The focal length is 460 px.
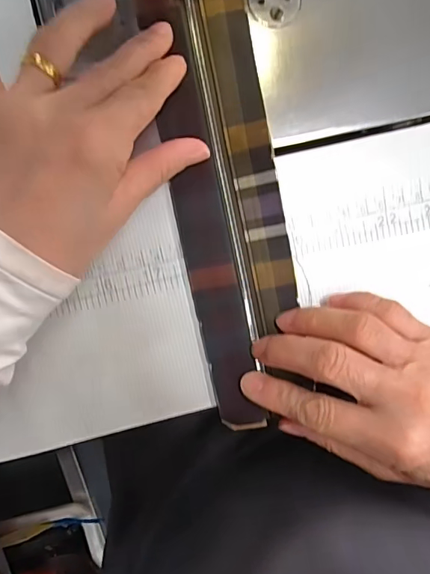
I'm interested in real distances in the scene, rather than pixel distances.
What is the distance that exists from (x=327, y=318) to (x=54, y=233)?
0.415 ft

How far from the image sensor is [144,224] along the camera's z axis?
0.24 metres

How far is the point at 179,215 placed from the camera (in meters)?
0.24

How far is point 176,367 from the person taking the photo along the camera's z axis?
24.1 centimetres

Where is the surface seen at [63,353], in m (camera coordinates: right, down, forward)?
(-0.077, 0.034, 0.234)

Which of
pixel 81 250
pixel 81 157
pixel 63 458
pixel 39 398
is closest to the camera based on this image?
pixel 81 157

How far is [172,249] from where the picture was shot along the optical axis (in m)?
0.24

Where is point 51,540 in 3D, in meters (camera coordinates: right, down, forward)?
(-0.308, 0.477, 0.842)

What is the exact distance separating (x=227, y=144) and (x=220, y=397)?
0.13m

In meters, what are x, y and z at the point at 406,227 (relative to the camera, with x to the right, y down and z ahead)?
(0.102, -0.031, 0.249)

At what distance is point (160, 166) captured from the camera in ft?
0.71

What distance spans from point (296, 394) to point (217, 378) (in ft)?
0.14

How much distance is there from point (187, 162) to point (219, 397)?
0.391 feet

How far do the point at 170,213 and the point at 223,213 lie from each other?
1.07 inches

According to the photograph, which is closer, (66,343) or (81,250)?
(81,250)

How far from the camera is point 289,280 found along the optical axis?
24.1cm

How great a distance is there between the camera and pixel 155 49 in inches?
8.89

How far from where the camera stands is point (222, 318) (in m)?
0.24

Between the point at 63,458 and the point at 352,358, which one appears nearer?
the point at 352,358

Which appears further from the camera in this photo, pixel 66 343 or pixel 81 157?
pixel 66 343

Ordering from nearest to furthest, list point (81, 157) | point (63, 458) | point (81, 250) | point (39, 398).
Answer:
1. point (81, 157)
2. point (81, 250)
3. point (39, 398)
4. point (63, 458)

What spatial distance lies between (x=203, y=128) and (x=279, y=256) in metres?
0.07

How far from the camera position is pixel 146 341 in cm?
24.0
